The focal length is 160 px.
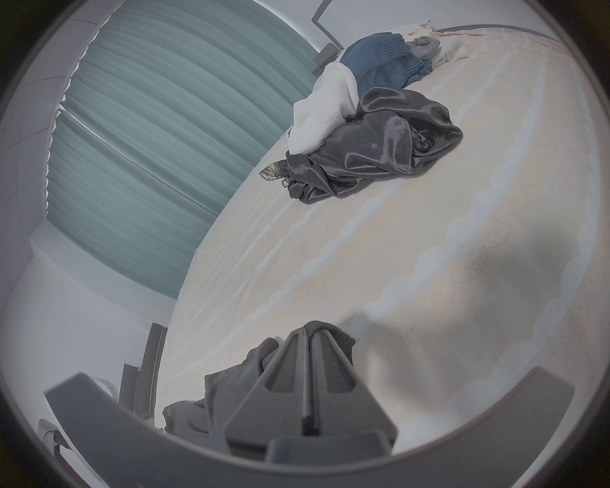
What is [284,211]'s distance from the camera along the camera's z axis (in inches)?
11.15

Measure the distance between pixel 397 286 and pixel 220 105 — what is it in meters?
1.585

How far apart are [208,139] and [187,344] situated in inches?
56.53

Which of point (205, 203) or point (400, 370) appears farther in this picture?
point (205, 203)

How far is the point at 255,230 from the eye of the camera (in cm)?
34.2

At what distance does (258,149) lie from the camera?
125.4 centimetres

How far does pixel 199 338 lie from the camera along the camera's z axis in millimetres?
314

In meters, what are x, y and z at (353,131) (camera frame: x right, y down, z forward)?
(0.052, -0.120, 0.151)

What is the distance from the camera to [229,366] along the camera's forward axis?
18.3 cm

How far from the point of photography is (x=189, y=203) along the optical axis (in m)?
1.355

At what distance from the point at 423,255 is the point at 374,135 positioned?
0.117m

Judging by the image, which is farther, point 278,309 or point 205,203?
point 205,203

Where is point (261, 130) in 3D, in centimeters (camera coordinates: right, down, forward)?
(-35.0, -93.7, 117.2)

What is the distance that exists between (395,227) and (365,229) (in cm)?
2.7

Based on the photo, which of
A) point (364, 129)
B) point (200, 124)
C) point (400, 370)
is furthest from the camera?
point (200, 124)

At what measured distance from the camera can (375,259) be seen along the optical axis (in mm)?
120

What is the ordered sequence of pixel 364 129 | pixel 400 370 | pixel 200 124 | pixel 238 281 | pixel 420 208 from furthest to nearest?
pixel 200 124 → pixel 238 281 → pixel 364 129 → pixel 420 208 → pixel 400 370

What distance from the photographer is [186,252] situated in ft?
5.410

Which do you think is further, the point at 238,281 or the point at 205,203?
the point at 205,203

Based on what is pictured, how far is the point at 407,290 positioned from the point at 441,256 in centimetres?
3.1

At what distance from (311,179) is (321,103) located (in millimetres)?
114

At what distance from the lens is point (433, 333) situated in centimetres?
7.0

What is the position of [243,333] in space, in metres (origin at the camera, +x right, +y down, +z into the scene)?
(-0.082, 0.121, 0.198)
